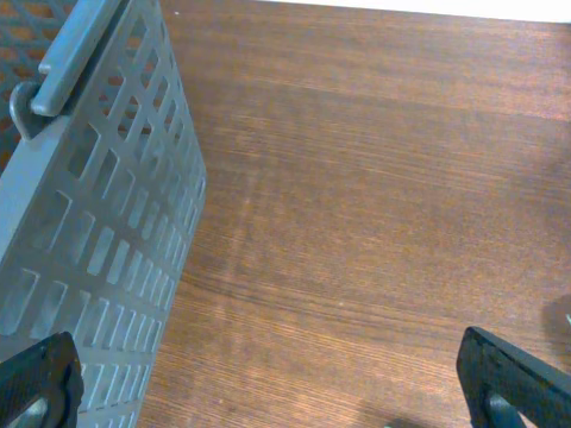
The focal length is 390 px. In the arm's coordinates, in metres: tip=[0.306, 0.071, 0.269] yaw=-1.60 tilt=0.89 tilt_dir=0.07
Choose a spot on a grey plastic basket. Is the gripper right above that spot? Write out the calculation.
Grey plastic basket: pixel (70, 262)
Spot straight below the gripper: (308, 381)
Error right in the picture ≈ -0.108 m
Error up in the picture ≈ 0.049 m
Picture right, in the arm's axes = (cos(yaw), sin(yaw)) = (cos(-1.60), sin(-1.60)) = (-0.029, -1.000)
Picture up, in the arm's axes = (-sin(yaw), cos(yaw)) = (1.000, -0.029)
Move = error right × picture right + error up × picture up = -0.108 × (-0.029, -1.000) + 0.049 × (1.000, -0.029) = (0.052, 0.107) m
New position = tip + move = (0.306, 0.071) + (0.052, 0.107) = (0.358, 0.178) m
Length of the move = √(0.052² + 0.107²) = 0.119 m
Lined up (within 0.02 m)? 0.119 ≥ 0.02, so no
